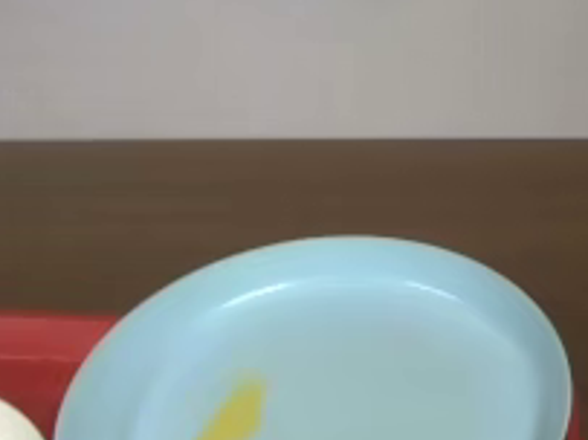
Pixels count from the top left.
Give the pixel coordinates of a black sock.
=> I'd need a view that shows the black sock, and this one doesn't.
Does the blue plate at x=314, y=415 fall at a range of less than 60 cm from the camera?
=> yes
